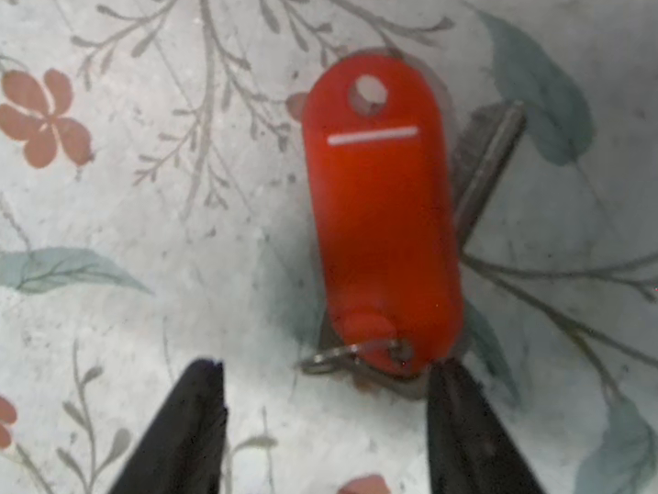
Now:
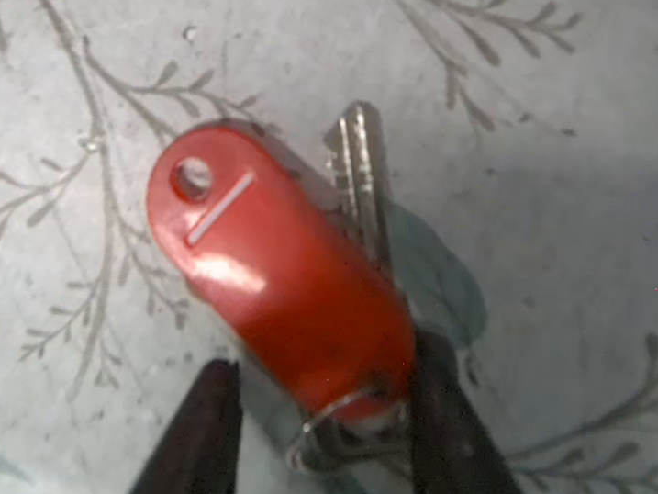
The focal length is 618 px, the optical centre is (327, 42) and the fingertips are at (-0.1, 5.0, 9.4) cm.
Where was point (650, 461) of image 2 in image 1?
out of view
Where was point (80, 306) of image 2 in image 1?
[186, 132]
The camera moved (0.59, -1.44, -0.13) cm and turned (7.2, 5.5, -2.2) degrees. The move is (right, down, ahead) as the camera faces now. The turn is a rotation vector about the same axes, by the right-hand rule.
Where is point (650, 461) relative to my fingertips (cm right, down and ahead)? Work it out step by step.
Same point in image 1: out of view, so can't triangulate
Estimated depth ≈ 9.8 cm
Right of the camera ≈ 5.1 cm
Down from the camera ≈ 6.2 cm
Offset = (right, down, depth) - fingertips = (5.1, 6.2, 9.8) - (-0.1, 5.0, 9.4) = (5.2, 1.2, 0.4) cm
Would the fingertips close on that exact spot? no
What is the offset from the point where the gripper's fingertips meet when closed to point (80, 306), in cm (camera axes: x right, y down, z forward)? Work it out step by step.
Same point in image 1: (186, 132)
Lens distortion: small, but non-square pixels can throw off triangulation
Estimated depth ≈ 10.1 cm
Right of the camera ≈ -4.0 cm
Down from the camera ≈ 4.0 cm
Offset = (right, down, depth) - fingertips = (-4.0, 4.0, 10.1) - (-0.1, 5.0, 9.4) = (-3.9, -1.0, 0.7) cm
Would the fingertips close on that exact spot? maybe
